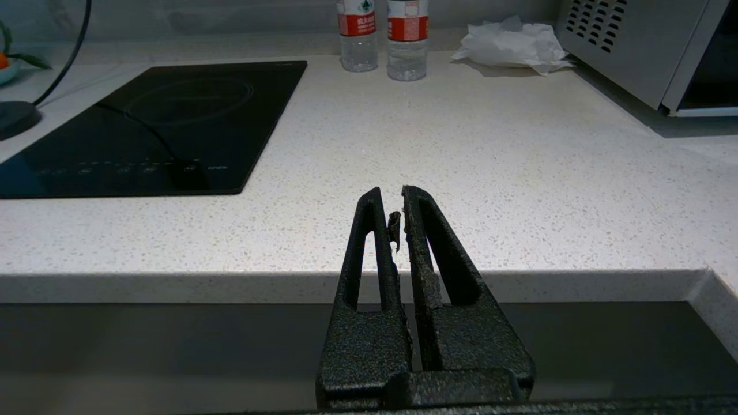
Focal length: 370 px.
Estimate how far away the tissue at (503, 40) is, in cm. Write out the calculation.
Real size ≈ 15.8 cm
Edges: (468, 35), (564, 51)
Size in pixels = √((564 - 468)² + (51 - 35)²) = 97 px
Depth = focal length × real size / size in pixels = 370 × 15.8 / 97 = 60.3 cm
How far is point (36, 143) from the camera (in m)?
0.462
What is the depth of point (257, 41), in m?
0.718
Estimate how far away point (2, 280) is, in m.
0.297
